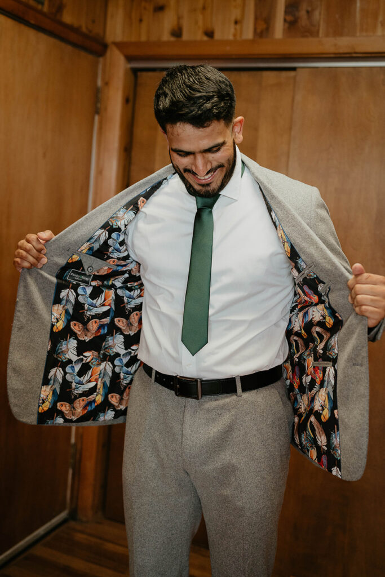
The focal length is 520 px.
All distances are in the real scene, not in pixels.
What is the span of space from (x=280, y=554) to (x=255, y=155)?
5.86 ft

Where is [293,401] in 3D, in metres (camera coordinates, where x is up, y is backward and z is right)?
(-0.33, -1.53, 0.30)

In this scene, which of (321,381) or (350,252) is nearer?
(321,381)

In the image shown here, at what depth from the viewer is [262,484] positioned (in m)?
1.33

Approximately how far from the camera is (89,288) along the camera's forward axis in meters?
1.63

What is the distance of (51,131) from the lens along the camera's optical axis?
2.24 metres

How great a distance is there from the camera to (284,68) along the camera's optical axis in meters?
2.23

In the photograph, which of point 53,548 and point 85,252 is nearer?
point 85,252

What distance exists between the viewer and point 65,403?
168 centimetres

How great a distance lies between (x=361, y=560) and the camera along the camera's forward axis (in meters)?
2.23

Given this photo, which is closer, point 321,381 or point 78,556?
point 321,381

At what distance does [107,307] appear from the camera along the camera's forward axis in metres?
1.65

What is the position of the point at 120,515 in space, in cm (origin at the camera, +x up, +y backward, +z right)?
(-115, -263, -36)

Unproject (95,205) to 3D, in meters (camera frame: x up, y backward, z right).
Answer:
(0.40, -2.51, -0.47)

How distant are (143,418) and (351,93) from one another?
1565mm

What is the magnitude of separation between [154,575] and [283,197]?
1088mm

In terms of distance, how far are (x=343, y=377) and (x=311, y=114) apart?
4.32 ft

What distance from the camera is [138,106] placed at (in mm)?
2510

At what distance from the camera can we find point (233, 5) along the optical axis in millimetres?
2227

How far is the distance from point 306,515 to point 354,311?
54.3 inches

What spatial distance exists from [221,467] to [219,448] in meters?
0.05
